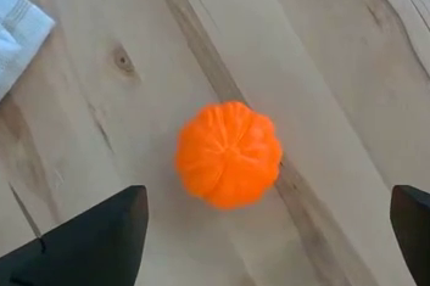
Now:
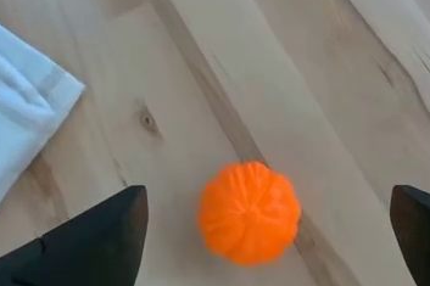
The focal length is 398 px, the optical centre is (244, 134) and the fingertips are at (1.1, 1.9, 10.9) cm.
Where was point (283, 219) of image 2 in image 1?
[263, 160]
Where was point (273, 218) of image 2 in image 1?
[253, 158]
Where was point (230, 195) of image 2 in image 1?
[209, 135]
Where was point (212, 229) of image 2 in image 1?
[190, 170]
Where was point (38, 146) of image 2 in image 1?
[6, 85]
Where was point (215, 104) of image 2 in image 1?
[194, 42]
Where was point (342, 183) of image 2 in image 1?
[326, 126]
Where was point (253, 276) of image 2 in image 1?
[233, 219]
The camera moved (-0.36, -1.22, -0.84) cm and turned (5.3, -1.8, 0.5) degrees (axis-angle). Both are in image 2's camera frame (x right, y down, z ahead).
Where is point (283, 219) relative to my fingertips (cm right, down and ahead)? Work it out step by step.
In image 1: (263, 160)
Lens distortion: small
Without the rotation = (263, 160) rotated by (-5.3, 1.8, -0.5) degrees = (276, 197)
Shift in y = 197 - 219 = -22 px
Pixels from centre = 197 - 134 = 63 px
Depth = (focal length * move down - pixels from centre * move ahead) / shift = (398 * (-1.22) - 63 * (-0.84)) / (-22) = (-485.56 - (-52.92)) / (-22) = -432.64 / (-22) = 19.7 cm
Right of the camera = (x - centre x) * depth / focal length = (283 - 244) * 19.7 / 398 = 1.9 cm
Down from the camera = (y - centre y) * depth / focal length = (219 - 134) * 19.7 / 398 = 4.2 cm
Offset = (right, down, depth) - fingertips = (1.9, 4.2, 19.7) - (1.1, 1.9, 10.9) = (0.8, 2.3, 8.8) cm
Between the fingers? no
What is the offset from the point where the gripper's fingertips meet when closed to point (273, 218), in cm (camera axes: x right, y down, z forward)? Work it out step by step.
In image 1: (253, 158)
Lens distortion: small
Without the rotation = (253, 158) rotated by (-5.3, 1.8, -0.5) degrees = (266, 195)
Shift in y = 195 - 218 = -23 px
Pixels from centre = 195 - 134 = 61 px
Depth = (focal length * move down - pixels from centre * move ahead) / shift = (398 * (-1.22) - 61 * (-0.84)) / (-23) = (-485.56 - (-51.24)) / (-23) = -434.32 / (-23) = 18.9 cm
Right of the camera = (x - centre x) * depth / focal length = (273 - 244) * 18.9 / 398 = 1.4 cm
Down from the camera = (y - centre y) * depth / focal length = (218 - 134) * 18.9 / 398 = 4.0 cm
Offset = (right, down, depth) - fingertips = (1.4, 4.0, 18.9) - (1.1, 1.9, 10.9) = (0.3, 2.1, 8.0) cm
Between the fingers? no
